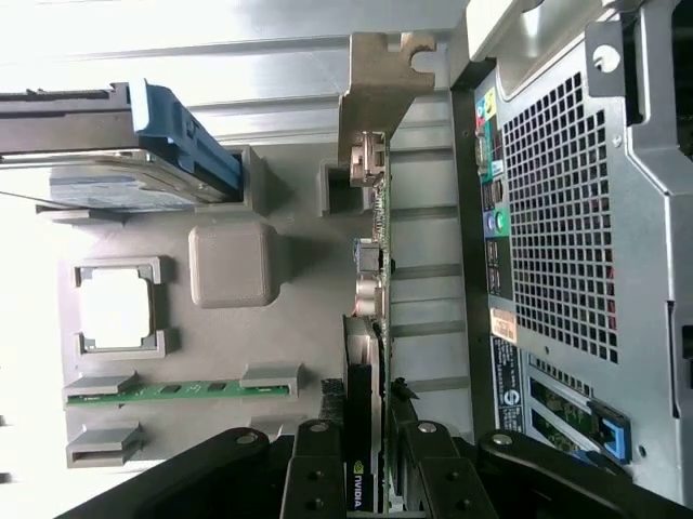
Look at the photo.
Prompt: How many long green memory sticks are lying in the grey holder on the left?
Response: One

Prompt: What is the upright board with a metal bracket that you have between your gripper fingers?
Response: A graphics card

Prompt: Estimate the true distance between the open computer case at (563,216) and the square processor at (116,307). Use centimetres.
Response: They're about 26.1 centimetres apart.

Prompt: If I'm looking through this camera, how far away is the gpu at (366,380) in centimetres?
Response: Estimated at 13.5 centimetres.

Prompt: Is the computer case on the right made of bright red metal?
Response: No, the computer case on the right is silver-grey metal.

